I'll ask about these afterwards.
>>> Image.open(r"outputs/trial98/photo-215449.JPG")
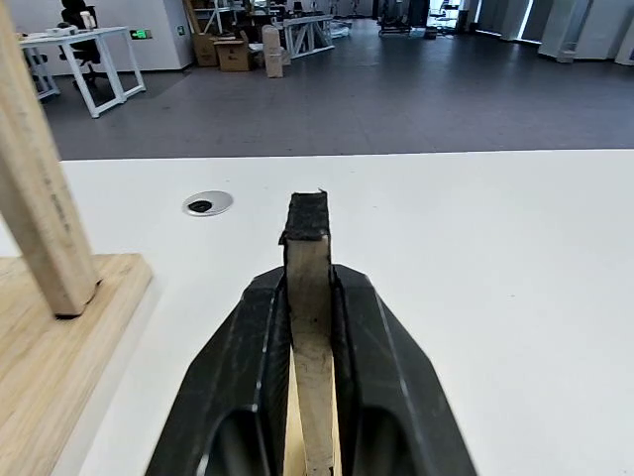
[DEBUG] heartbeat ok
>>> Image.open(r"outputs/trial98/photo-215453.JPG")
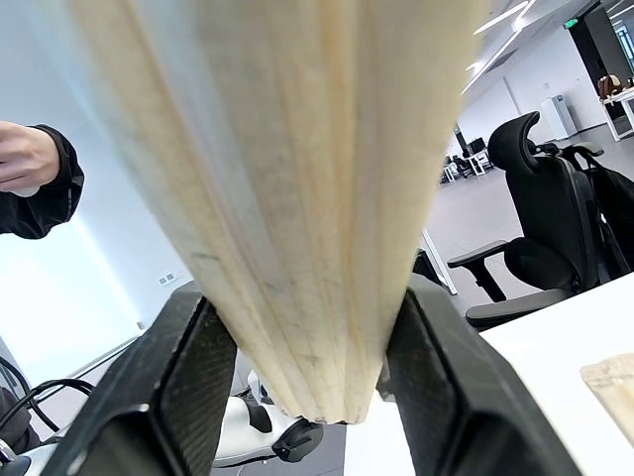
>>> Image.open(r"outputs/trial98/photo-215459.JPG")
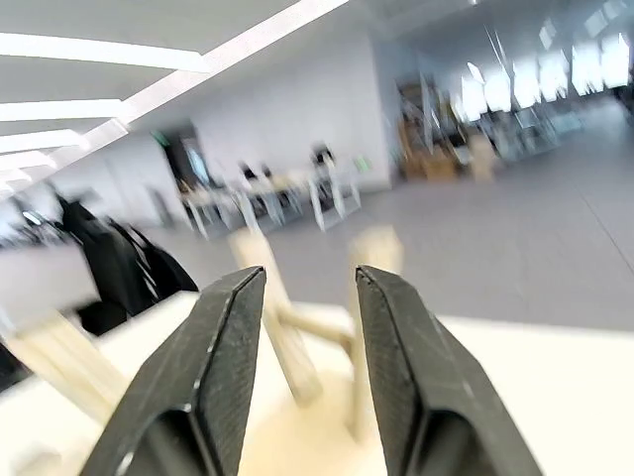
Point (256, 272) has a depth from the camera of 9.2 centimetres.
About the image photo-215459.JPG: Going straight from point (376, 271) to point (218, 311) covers 4.4 centimetres.
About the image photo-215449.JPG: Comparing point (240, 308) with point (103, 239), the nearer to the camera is point (240, 308).
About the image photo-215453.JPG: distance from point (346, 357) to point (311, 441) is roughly 36.2 centimetres
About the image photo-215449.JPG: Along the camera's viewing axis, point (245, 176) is 35.2 centimetres out.
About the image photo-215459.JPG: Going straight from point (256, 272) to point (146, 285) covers 106.4 centimetres.
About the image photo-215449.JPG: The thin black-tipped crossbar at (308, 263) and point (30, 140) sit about 15.6 centimetres from each other.
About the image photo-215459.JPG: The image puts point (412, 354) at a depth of 5.9 centimetres.
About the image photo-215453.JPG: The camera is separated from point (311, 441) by 38.1 centimetres.
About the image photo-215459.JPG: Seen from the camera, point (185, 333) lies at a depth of 6.4 centimetres.
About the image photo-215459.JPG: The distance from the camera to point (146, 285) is 100.6 centimetres.
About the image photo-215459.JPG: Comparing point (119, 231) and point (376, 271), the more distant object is point (119, 231).
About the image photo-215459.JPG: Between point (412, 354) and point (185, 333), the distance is 4.7 centimetres.
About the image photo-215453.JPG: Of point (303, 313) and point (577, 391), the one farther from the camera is point (577, 391).
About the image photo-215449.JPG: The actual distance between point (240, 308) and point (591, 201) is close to 38.3 centimetres.
